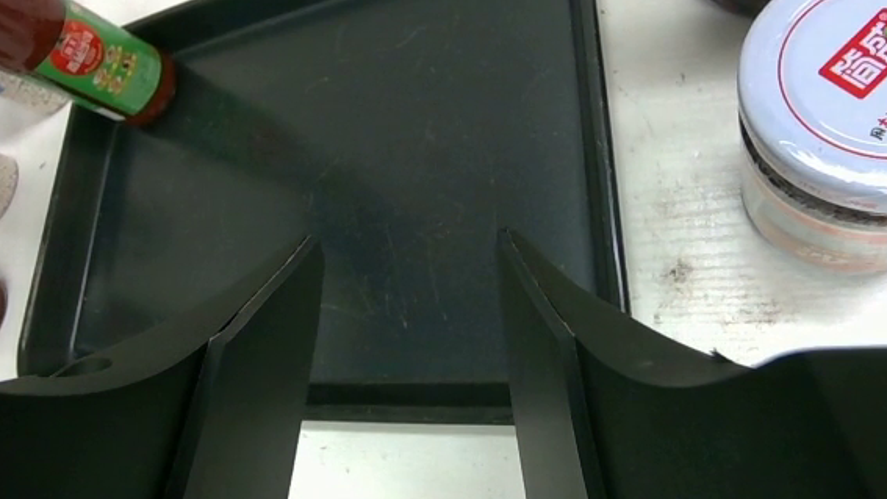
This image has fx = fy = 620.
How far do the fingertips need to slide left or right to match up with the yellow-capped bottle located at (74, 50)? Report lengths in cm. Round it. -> 18cm left to line up with the yellow-capped bottle located at (74, 50).
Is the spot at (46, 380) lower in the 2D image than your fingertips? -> Yes.
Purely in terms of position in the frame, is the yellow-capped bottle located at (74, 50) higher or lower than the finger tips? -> The yellow-capped bottle located at (74, 50) is higher in the frame.
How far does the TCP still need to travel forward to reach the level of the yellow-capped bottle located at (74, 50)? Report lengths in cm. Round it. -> Roughly 18cm.
